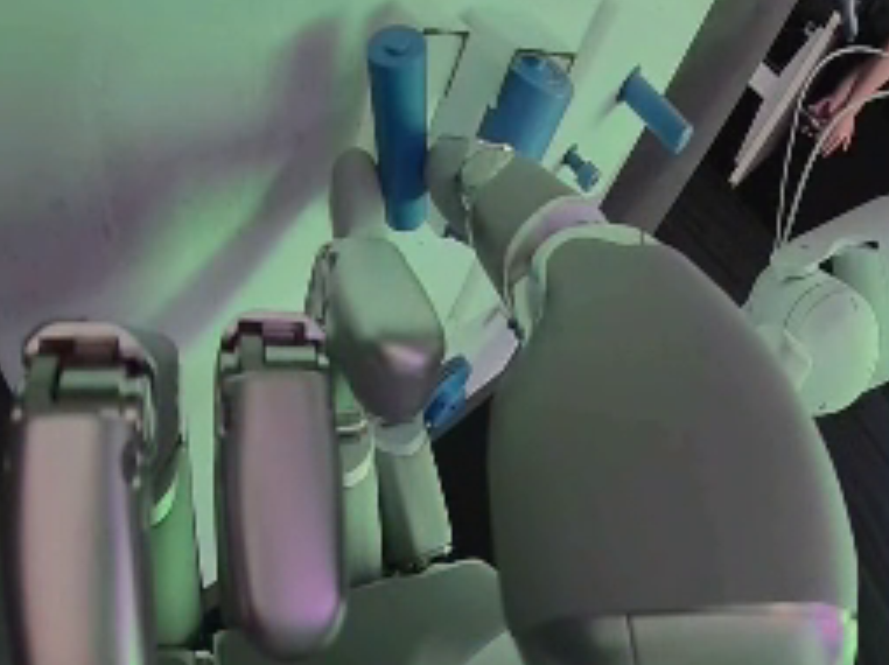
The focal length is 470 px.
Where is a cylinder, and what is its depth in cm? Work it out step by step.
Location: (533, 103)
Opposite edges: (501, 92), (562, 120)
Span in pixels = √((562 - 501)² + (120 - 92)²) = 67 px
Physical span ≈ 2.2 cm
Depth = focal length · physical span / span in pixels = 470 · 2.2 / 67 = 15.4 cm
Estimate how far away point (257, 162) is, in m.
0.118
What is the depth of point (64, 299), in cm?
9.4
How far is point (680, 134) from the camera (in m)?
0.224
